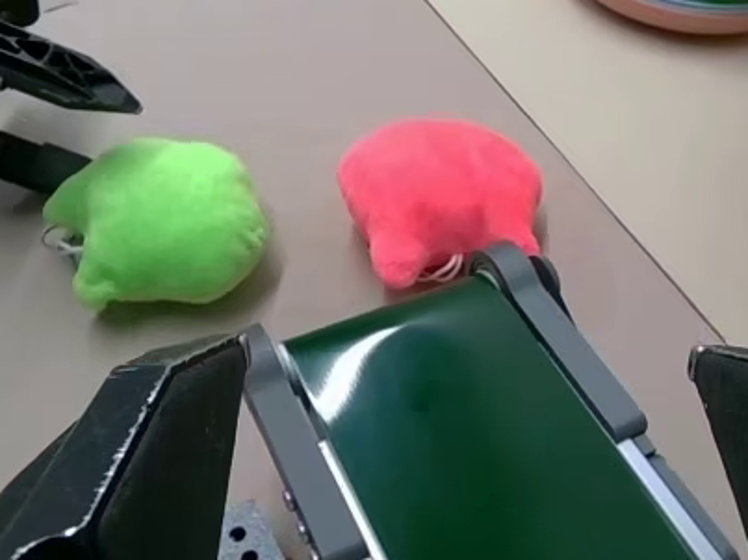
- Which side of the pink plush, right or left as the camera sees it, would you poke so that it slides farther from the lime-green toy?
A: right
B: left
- B
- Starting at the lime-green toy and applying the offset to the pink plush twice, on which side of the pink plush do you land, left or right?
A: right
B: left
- A
